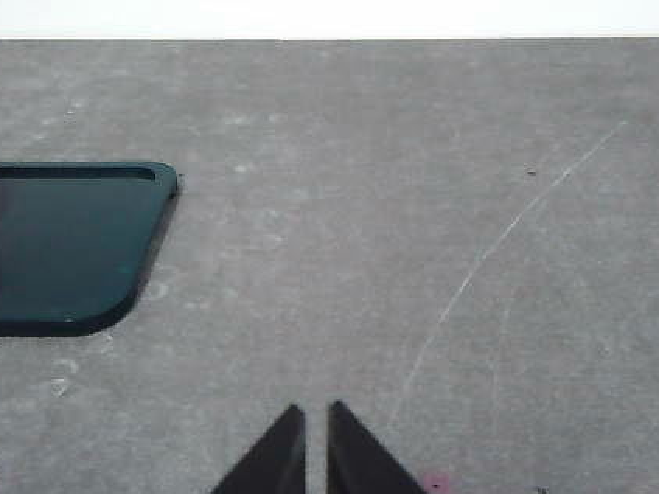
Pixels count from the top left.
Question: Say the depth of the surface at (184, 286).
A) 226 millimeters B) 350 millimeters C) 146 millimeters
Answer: B

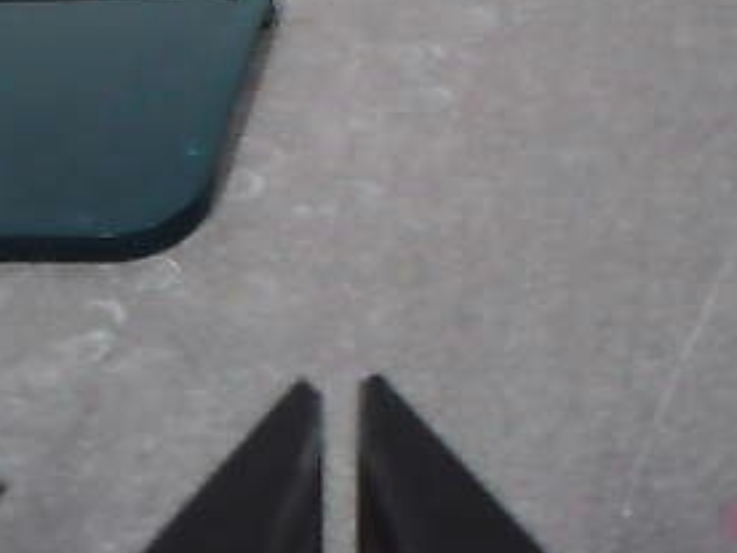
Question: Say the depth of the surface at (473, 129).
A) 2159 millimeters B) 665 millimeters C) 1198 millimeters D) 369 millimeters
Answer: D

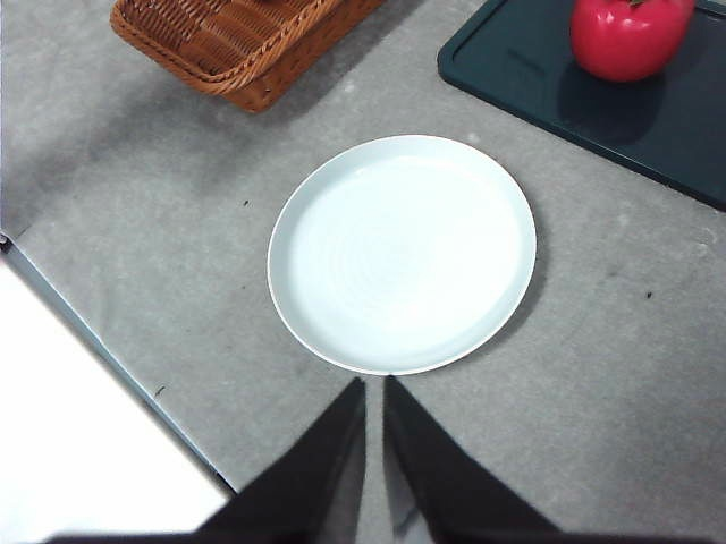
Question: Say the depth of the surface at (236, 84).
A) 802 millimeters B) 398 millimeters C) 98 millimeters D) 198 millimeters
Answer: B

